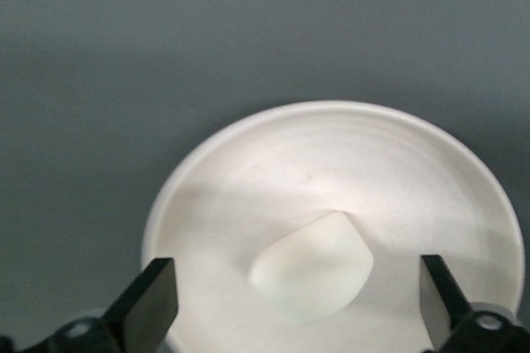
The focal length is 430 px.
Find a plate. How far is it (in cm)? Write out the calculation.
Pixel: (299, 162)
Endpoints: (143, 241), (521, 241)
Apparent span = 521 − 143 = 378 px
Physical span ≈ 20.3 cm
Depth = focal length × physical span ÷ apparent span = 430 × 20.3 ÷ 378 = 23.1 cm
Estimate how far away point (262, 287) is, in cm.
25.4
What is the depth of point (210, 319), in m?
0.25
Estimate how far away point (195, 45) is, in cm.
22.5
